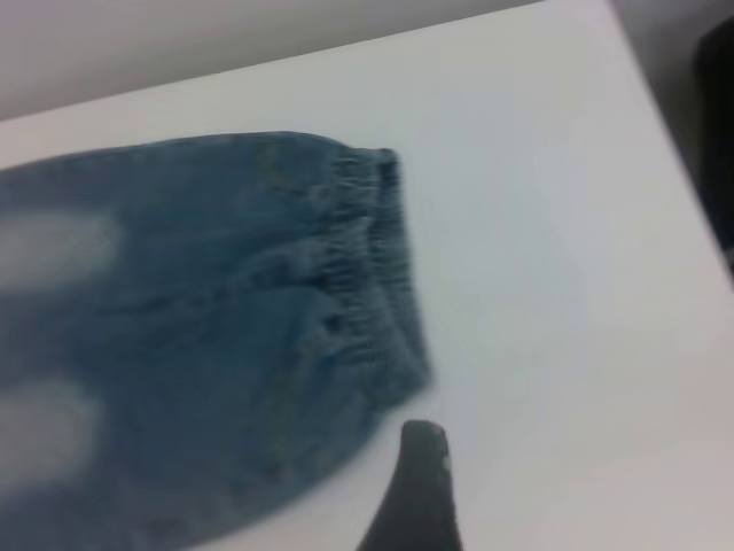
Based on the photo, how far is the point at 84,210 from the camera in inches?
25.97

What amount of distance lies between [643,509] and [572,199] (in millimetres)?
244

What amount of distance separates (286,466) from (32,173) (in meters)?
0.426

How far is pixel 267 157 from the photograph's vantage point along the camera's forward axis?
2.092ft

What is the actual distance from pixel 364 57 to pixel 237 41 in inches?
5.95

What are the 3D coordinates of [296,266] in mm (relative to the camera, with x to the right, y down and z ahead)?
(-51, -12, 552)

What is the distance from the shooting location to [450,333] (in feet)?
1.717

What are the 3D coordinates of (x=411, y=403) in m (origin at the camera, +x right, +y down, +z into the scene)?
(0.036, 0.087, 0.501)

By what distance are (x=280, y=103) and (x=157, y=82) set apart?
0.632 ft

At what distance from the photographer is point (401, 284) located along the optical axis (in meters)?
0.543

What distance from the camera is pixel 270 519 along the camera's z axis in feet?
1.584

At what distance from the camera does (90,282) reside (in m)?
0.609

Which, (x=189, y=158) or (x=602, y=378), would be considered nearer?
(x=602, y=378)

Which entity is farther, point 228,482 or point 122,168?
point 122,168

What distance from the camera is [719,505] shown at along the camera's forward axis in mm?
426

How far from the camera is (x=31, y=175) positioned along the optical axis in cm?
70.2

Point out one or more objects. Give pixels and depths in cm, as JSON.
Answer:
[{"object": "waistband", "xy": [374, 264], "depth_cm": 55.1}]
